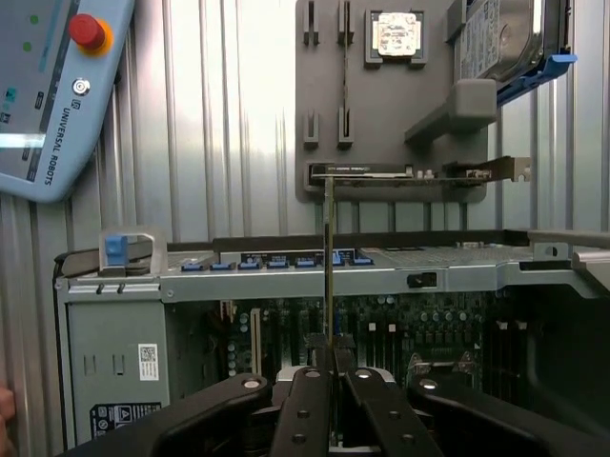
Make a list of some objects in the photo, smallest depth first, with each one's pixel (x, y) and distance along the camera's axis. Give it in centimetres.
- silver hard drive: [502, 41], 29.6 cm
- CPU processor: [397, 34], 38.3 cm

